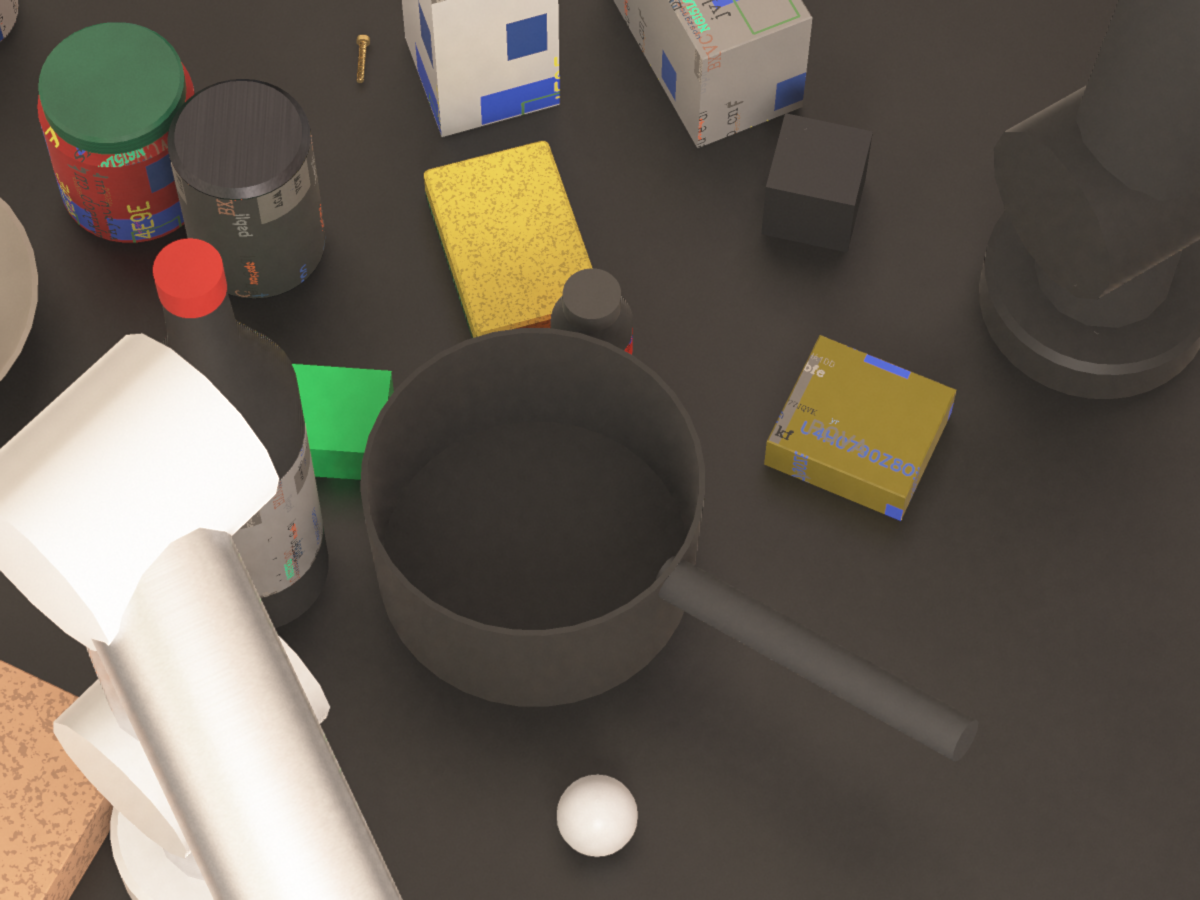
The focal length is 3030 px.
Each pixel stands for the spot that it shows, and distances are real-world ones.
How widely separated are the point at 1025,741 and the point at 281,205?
0.470m

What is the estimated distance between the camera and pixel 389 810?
151.2 cm

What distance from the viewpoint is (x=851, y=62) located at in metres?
1.719

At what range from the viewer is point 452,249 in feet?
5.358

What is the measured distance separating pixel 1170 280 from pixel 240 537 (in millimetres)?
507

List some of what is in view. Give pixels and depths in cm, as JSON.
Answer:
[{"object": "ball", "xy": [597, 815], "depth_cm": 147.0}, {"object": "box", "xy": [859, 427], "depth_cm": 158.0}]

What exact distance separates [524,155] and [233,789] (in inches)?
24.18

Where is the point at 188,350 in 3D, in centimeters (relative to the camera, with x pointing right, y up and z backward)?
(-18.2, 4.4, -134.0)

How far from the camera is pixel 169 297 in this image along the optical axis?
130.2 centimetres

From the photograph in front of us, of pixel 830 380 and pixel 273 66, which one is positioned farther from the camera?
pixel 273 66

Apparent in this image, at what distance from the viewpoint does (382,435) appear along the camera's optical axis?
151.5 cm

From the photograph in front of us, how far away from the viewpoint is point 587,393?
157.3cm

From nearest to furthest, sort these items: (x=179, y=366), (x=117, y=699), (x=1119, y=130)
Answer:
(x=179, y=366) < (x=117, y=699) < (x=1119, y=130)

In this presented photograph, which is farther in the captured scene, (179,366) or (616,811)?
(616,811)

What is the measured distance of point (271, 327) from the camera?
5.375ft

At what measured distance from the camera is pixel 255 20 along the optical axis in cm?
173.1

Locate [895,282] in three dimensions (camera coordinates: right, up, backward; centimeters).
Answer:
(16.1, 9.1, -165.3)

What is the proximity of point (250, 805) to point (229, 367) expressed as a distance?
29.1cm
